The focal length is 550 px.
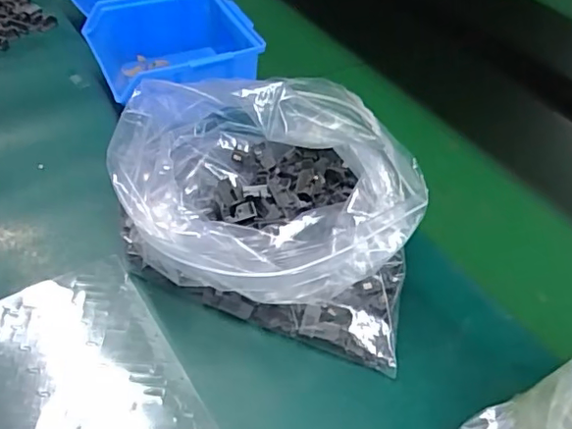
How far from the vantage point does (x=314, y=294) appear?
1.052ft

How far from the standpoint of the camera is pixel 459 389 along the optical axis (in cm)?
33.7

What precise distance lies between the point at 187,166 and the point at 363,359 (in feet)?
0.574

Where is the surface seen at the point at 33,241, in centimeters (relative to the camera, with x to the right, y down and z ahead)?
(-17.9, 1.9, 38.8)

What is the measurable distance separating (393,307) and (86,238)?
0.219m

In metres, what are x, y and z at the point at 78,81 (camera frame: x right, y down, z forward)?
(-0.197, -0.125, 0.517)

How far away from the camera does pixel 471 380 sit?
0.341 meters

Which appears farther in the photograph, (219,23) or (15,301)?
(219,23)

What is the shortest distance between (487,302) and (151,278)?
0.229 m

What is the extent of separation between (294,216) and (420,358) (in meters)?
0.119

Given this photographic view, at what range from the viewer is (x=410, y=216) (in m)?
0.314

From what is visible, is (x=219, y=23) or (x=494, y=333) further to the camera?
(x=219, y=23)

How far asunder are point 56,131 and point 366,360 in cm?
32.6

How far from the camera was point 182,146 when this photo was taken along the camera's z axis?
403mm

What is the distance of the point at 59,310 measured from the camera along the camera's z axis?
351 mm

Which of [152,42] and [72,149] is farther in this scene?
[152,42]

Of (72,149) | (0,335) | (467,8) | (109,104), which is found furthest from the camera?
(467,8)

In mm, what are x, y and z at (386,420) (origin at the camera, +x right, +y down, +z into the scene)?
(57, 117, 318)

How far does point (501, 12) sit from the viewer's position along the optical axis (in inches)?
31.29

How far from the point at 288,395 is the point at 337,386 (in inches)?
1.15

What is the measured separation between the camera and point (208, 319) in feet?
1.172

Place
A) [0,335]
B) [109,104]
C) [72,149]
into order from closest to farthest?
[0,335], [72,149], [109,104]

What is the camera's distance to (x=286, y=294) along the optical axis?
0.311 meters
